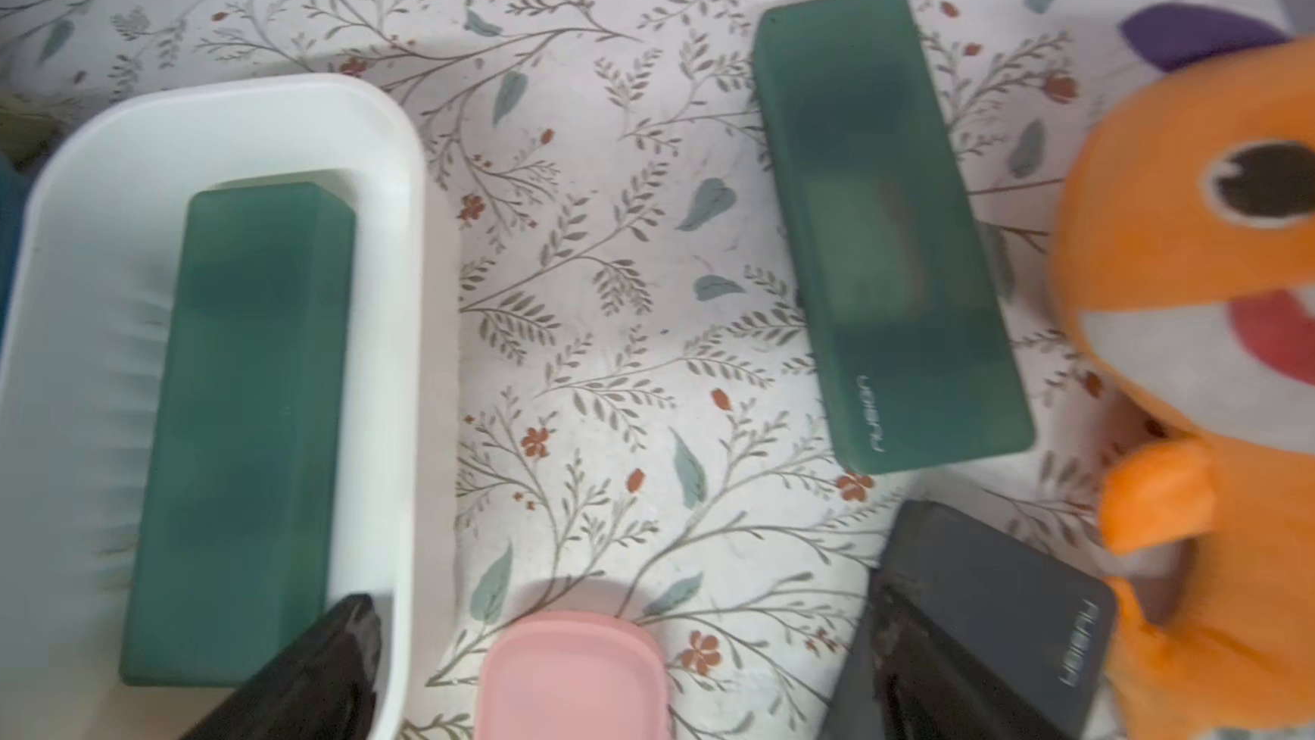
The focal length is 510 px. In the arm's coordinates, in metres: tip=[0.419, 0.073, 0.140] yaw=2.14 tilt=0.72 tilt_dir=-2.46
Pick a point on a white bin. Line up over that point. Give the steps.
White bin: at (42, 726)
Spot straight below the gripper: (654, 542)
Error right in the picture ~ -0.214 m
Error up in the picture ~ -0.056 m
Picture right, in the arm's axes = (cos(yaw), sin(yaw)) = (cos(2.14), sin(2.14)) = (-0.539, 0.842)
Picture up, in the arm's axes = (-sin(yaw), cos(yaw)) = (-0.842, -0.539)
Move = error right * picture right + error up * picture up = -0.214 * (-0.539, 0.842) + (-0.056) * (-0.842, -0.539) = (0.162, -0.150) m
New position = tip + move = (0.419, 0.073) + (0.162, -0.150) = (0.581, -0.077) m
Length of the move = sqrt(0.162**2 + (-0.150)**2) = 0.221 m
Lined up already (within 0.02 m)? 0.221 >= 0.02, so no
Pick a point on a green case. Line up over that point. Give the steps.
Green case: at (910, 338)
Spot straight below the gripper: (654, 542)
Error right in the picture ~ 0.104 m
Error up in the picture ~ 0.077 m
Picture right, in the arm's axes = (cos(yaw), sin(yaw)) = (cos(2.14), sin(2.14)) = (-0.539, 0.842)
Picture up, in the arm's axes = (-sin(yaw), cos(yaw)) = (-0.842, -0.539)
Move = error right * picture right + error up * picture up = 0.104 * (-0.539, 0.842) + 0.077 * (-0.842, -0.539) = (-0.121, 0.046) m
New position = tip + move = (0.419, 0.073) + (-0.121, 0.046) = (0.298, 0.119) m
Length of the move = sqrt((-0.121)**2 + 0.046**2) = 0.129 m
Lined up already (within 0.02 m)? 0.129 >= 0.02, so no
